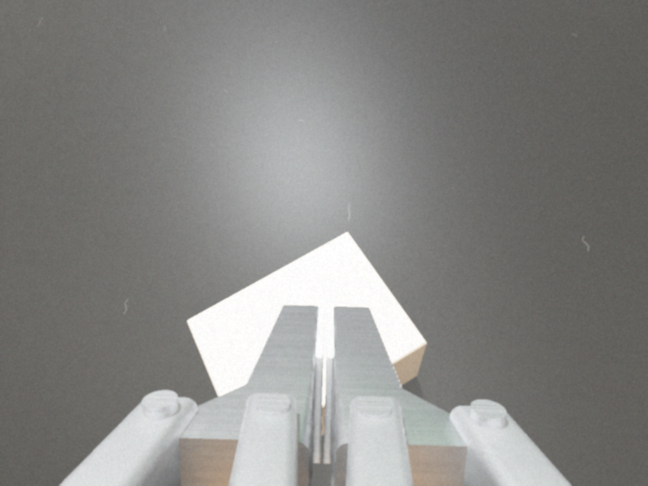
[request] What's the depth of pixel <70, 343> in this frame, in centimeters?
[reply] 28.7 centimeters
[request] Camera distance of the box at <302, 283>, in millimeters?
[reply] 215 millimeters
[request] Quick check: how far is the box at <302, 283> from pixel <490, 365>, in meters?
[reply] 0.122 meters
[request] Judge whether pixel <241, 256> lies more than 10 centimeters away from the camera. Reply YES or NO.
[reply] YES
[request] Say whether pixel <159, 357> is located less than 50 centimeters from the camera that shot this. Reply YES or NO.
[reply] YES
